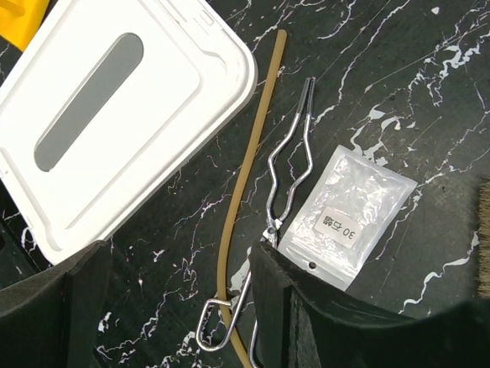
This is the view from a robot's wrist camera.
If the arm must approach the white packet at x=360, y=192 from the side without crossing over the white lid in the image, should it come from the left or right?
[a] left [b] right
b
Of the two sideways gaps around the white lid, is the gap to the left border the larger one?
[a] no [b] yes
a
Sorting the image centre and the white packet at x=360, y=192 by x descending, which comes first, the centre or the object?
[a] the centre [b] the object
b
